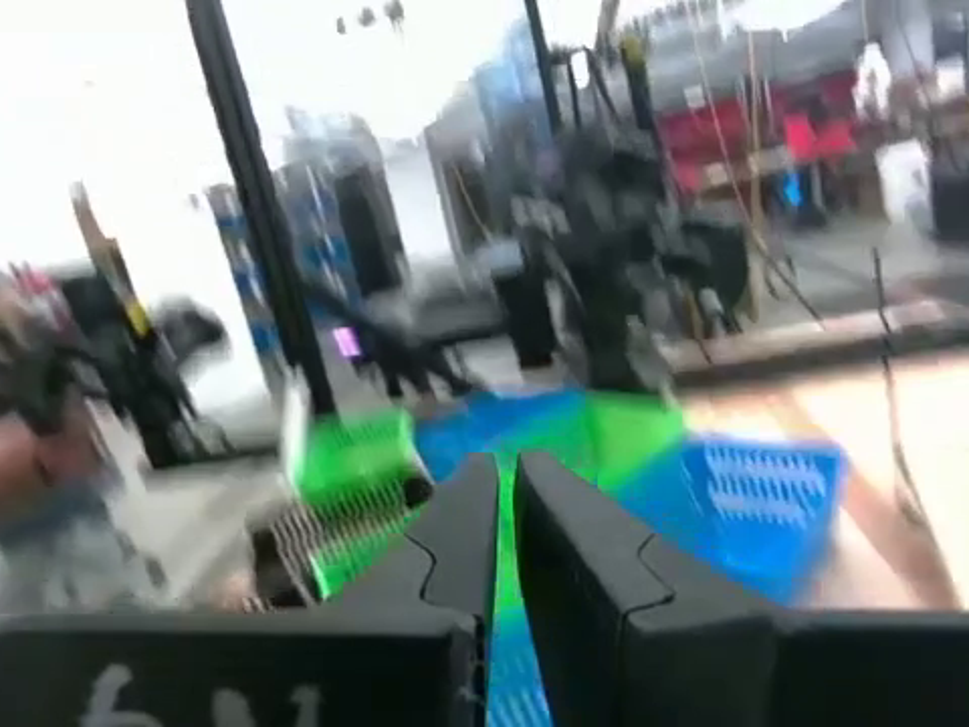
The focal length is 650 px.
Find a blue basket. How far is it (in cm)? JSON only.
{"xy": [733, 495], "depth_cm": 48.1}
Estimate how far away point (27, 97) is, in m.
2.703
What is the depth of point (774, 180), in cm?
326.9
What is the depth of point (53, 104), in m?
2.719
